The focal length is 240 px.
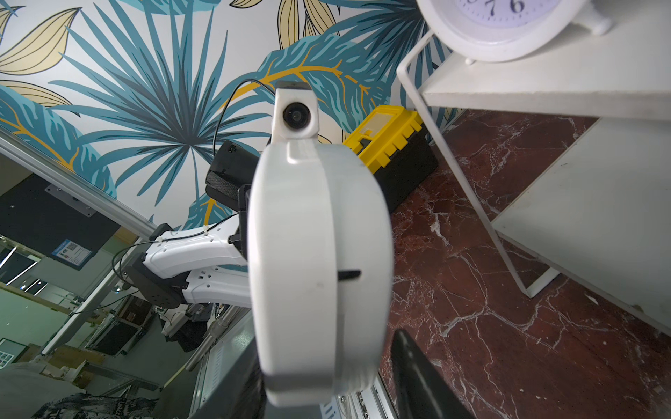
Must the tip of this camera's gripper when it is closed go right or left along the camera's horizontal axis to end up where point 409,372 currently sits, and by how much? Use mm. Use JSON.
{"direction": "right", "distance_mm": 26}

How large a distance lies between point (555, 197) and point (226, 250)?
398 millimetres

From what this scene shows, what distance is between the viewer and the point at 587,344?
0.274 meters

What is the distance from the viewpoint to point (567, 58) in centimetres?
10.3

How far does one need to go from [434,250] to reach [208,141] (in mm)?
592

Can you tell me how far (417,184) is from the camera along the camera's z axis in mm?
619

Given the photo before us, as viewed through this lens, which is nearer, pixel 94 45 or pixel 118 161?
pixel 94 45

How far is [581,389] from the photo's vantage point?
25.9 cm

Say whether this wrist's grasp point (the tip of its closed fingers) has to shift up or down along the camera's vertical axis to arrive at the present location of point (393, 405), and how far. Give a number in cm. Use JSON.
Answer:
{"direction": "down", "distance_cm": 24.4}

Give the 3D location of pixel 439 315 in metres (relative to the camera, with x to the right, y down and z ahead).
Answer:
(0.188, 0.173, 0.402)

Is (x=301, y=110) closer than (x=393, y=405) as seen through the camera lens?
Yes

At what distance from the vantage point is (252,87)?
585mm

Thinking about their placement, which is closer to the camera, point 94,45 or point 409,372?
point 409,372

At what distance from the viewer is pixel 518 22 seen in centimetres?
11.7

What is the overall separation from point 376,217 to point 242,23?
63.9 cm

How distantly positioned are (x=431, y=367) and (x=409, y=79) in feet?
0.550

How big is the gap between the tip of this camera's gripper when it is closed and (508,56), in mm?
160

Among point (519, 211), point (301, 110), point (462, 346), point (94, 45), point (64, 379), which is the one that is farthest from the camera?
point (64, 379)

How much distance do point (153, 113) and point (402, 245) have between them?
649mm

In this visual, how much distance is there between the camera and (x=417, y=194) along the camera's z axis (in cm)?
61.2

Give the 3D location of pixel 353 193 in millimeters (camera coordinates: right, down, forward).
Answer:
(7, -4, 71)

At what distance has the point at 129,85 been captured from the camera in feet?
1.711

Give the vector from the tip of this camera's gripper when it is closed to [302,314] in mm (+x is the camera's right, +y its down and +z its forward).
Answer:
(-8, -24, -32)

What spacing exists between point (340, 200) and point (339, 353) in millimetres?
42

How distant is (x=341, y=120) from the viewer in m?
0.675

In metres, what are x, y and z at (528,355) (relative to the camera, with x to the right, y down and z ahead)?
(0.256, 0.179, 0.302)

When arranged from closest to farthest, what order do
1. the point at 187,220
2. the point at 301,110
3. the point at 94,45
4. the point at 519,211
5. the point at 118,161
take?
the point at 301,110 → the point at 519,211 → the point at 94,45 → the point at 118,161 → the point at 187,220
